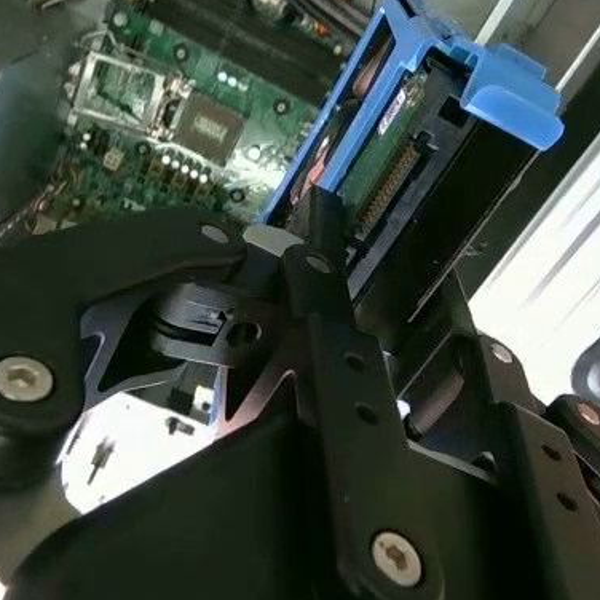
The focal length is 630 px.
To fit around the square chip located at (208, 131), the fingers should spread 4 centimetres.
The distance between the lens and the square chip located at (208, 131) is 44 centimetres.
